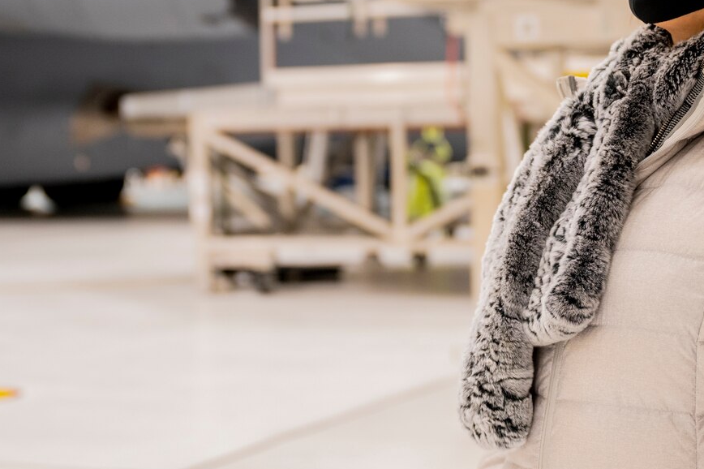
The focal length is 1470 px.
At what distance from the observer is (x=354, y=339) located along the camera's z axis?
8.08 meters

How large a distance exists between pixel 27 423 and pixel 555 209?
461 cm

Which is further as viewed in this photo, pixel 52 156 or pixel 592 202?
pixel 52 156

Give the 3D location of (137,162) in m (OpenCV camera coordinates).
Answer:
(-2.51, -0.84, 17.13)

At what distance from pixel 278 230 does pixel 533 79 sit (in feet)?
14.1

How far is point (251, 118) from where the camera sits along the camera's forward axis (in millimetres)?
10108

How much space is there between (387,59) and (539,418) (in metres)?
13.5

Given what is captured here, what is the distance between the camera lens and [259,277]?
10620mm

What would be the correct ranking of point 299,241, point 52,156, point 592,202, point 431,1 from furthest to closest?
point 52,156
point 299,241
point 431,1
point 592,202

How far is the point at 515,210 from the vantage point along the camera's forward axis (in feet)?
5.28

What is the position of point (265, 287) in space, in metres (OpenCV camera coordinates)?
(-0.61, 0.38, 10.45)

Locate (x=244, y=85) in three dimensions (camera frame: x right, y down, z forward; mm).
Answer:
(-1174, -1628, 15975)

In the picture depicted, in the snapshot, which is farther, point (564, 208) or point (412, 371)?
point (412, 371)

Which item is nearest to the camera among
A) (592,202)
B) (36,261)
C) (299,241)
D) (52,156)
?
(592,202)

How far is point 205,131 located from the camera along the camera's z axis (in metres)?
10.3

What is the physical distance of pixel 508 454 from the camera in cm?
163

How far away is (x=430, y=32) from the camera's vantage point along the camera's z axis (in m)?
14.7

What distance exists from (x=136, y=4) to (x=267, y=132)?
3645mm

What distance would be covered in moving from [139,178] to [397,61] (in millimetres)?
18923

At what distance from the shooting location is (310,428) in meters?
5.66

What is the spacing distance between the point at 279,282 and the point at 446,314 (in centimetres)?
219

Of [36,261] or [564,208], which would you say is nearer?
[564,208]

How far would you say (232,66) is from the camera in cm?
1605
